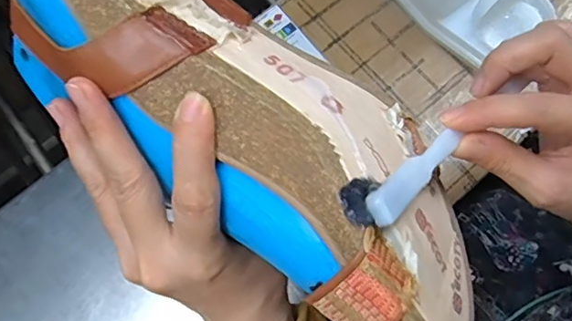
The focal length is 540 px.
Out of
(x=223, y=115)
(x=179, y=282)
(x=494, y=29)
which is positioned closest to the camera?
(x=223, y=115)

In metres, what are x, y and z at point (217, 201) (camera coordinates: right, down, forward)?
(-0.026, 0.016, 0.227)

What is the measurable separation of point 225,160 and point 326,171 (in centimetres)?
4.2

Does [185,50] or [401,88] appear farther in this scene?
[401,88]

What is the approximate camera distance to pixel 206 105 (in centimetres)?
22.0

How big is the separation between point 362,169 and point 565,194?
106 mm

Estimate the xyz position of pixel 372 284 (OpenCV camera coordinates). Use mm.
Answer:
(33, 46, 205)

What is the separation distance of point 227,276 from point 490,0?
0.960 feet

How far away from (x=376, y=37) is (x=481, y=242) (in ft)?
0.65

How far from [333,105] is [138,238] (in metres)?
0.10

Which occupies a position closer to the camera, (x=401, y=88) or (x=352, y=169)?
(x=352, y=169)

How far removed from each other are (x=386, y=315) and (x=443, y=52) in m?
0.29

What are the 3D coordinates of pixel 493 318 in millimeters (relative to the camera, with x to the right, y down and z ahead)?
(146, 111, 374)

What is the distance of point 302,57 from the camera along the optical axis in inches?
10.07

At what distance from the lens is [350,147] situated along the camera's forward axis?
0.731 ft

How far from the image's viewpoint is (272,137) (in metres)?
0.22

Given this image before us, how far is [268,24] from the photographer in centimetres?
47.5

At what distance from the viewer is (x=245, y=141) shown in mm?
221

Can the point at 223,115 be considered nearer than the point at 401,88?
Yes

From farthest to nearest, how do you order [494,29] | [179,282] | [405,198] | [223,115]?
1. [494,29]
2. [179,282]
3. [223,115]
4. [405,198]

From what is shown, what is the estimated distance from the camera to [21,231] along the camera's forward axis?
475 millimetres

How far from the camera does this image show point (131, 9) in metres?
0.23

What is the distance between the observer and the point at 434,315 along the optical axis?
0.22 meters
